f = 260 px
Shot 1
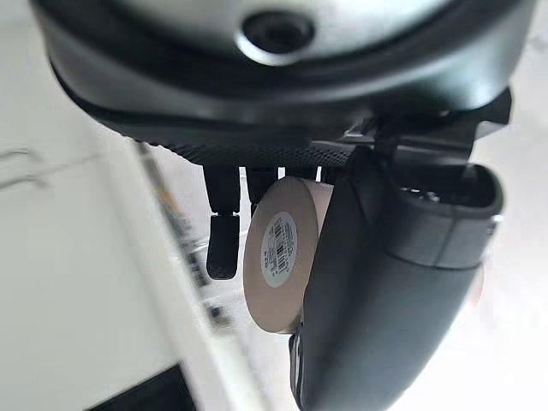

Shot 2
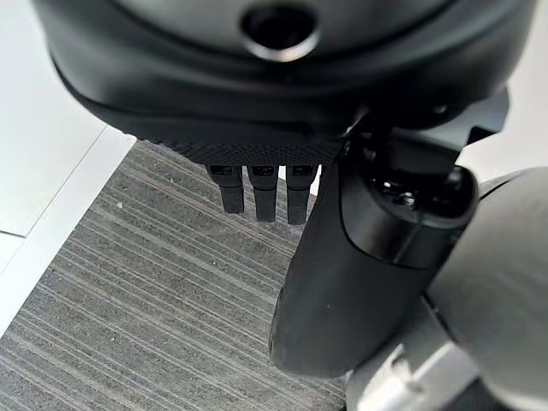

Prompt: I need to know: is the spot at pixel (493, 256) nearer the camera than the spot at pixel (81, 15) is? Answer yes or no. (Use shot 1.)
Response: no

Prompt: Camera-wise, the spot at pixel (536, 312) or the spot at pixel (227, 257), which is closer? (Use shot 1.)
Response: Weighing the spot at pixel (536, 312) against the spot at pixel (227, 257) for camera distance, the nearer is the spot at pixel (227, 257).

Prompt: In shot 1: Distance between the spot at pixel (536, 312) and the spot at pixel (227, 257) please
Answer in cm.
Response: A string stretched from the spot at pixel (536, 312) to the spot at pixel (227, 257) would measure 76.2 cm.

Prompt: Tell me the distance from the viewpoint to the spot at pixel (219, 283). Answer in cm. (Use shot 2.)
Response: From where the picture was taken, the spot at pixel (219, 283) is about 54.8 cm away.

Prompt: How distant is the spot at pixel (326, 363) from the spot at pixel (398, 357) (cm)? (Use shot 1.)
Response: The 3D distance between the spot at pixel (398, 357) and the spot at pixel (326, 363) comes to 1.9 cm.

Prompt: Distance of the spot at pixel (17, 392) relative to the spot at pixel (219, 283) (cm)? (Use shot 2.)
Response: The distance of the spot at pixel (219, 283) from the spot at pixel (17, 392) is about 43.1 cm.

